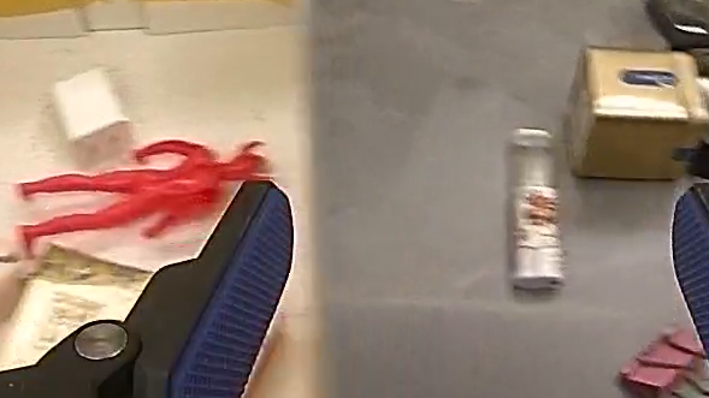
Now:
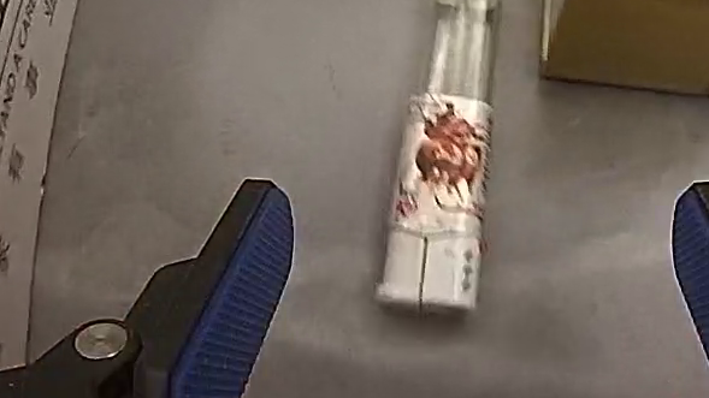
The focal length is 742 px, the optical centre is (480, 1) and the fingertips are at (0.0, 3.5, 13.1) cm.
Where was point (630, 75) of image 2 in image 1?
[621, 171]
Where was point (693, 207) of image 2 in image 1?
[693, 208]
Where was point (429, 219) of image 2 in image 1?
[537, 241]
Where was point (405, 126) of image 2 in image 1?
[514, 202]
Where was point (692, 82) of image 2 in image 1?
[654, 171]
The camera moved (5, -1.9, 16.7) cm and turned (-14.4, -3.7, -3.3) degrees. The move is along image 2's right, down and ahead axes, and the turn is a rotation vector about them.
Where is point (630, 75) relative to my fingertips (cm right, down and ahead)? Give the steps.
Same point in image 1: (621, 171)
Lens distortion: too large to triangulate
Depth ≈ 17.1 cm
Right of the camera = (x - centre x) * depth / focal length = (630 - 480) * 17.1 / 742 = 3.5 cm
Down from the camera = (y - centre y) * depth / focal length = (75 - 1) * 17.1 / 742 = 1.7 cm
Offset = (right, down, depth) - fingertips = (3.5, 1.7, 17.1) - (0.0, 3.5, 13.1) = (3.5, -1.8, 4.0) cm
Is that point where the fingertips would close? no
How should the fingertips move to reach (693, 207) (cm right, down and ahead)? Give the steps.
Same point in image 1: (693, 208)
Lens distortion: too large to triangulate
Depth ≈ 11.2 cm
Right of the camera ≈ 3.4 cm
Down from the camera ≈ 3.3 cm
Offset = (right, down, depth) - fingertips = (3.4, 3.3, 11.2) - (0.0, 3.5, 13.1) = (3.4, -0.2, -1.9) cm
Is that point where the fingertips would close? maybe
